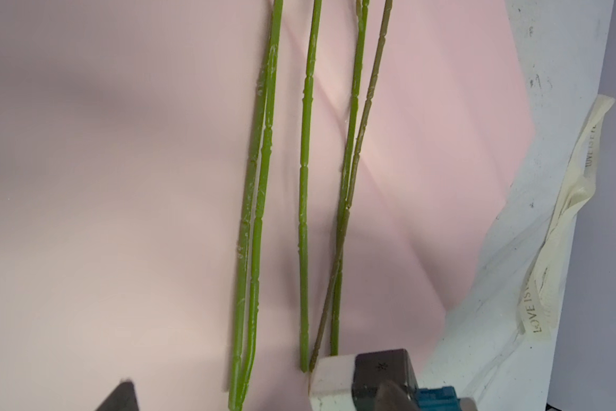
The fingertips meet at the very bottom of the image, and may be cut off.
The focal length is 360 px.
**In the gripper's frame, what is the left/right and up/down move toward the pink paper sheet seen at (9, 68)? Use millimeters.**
Shift 102 millimeters left and 67 millimeters up.

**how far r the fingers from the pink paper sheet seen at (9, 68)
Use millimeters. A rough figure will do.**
Estimated at 154 millimeters.

